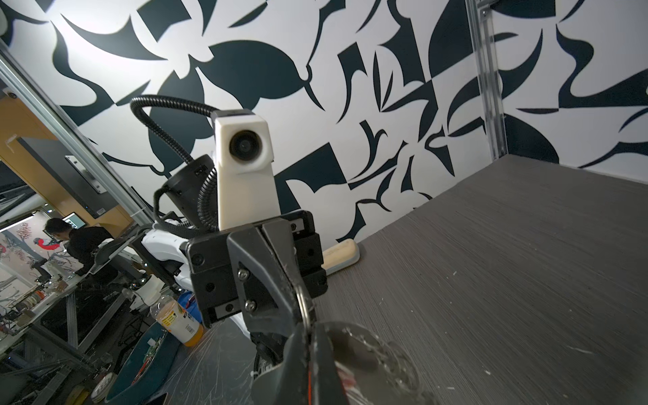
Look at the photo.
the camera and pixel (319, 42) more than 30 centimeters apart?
yep
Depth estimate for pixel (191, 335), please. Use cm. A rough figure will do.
70 centimeters
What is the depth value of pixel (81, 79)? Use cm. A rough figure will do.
53 centimeters
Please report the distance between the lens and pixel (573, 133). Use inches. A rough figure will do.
21 inches
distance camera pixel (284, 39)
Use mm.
553 millimeters
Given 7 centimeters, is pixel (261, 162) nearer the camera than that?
nope
